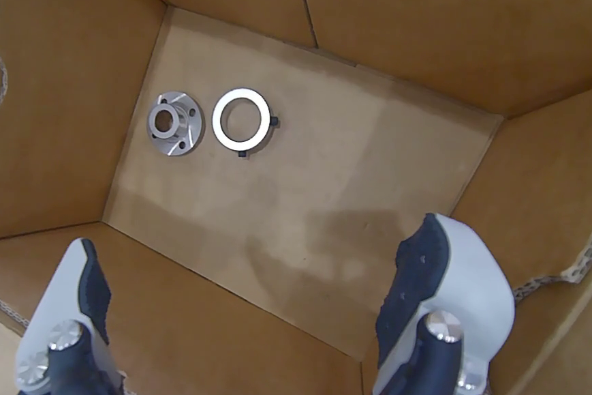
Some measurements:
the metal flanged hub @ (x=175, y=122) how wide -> The real width of the metal flanged hub @ (x=175, y=122) is roughly 4.7 centimeters.
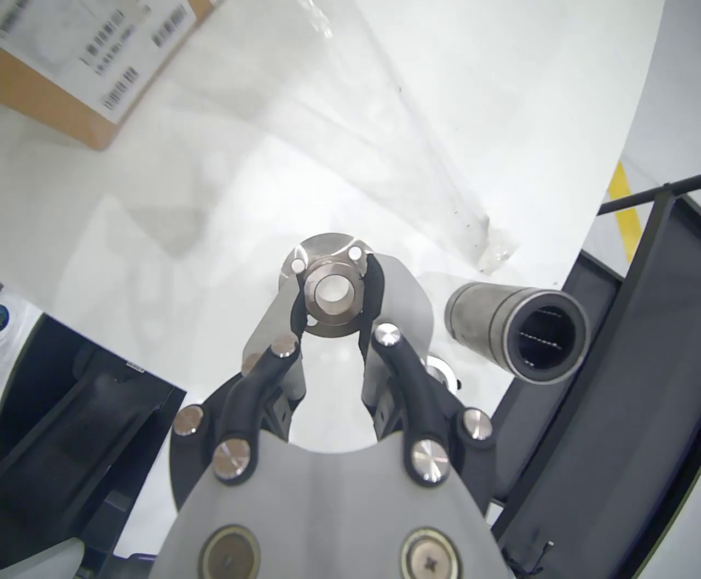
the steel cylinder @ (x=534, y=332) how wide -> The real width of the steel cylinder @ (x=534, y=332) is roughly 4.6 centimeters.
